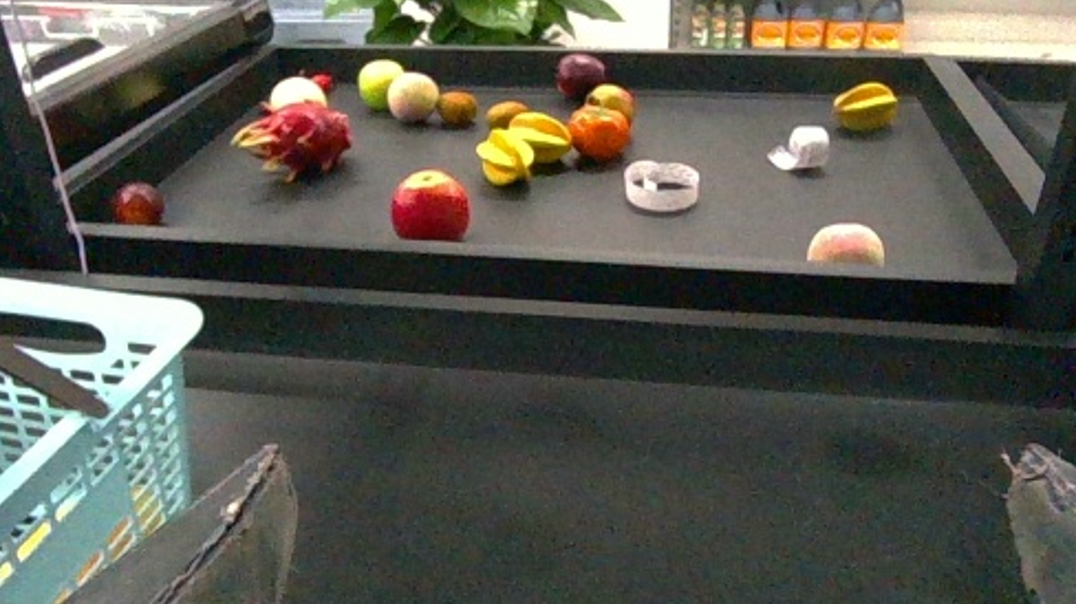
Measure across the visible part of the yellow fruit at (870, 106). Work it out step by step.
True size ≈ 9.0 cm
Edges: (836, 115), (896, 100)
Size in pixels = sqrt((896 - 836)^2 + (115 - 100)^2) = 62 px
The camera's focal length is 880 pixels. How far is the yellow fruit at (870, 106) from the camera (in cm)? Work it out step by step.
Depth = focal length * true size / size in pixels = 880 * 9.0 / 62 = 127.7 cm
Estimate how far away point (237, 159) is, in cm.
128.0
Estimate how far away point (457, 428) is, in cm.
76.0
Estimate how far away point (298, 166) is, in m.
1.21
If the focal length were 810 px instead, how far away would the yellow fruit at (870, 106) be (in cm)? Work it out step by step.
Depth = focal length * true size / size in pixels = 810 * 9.0 / 62 = 117.6 cm
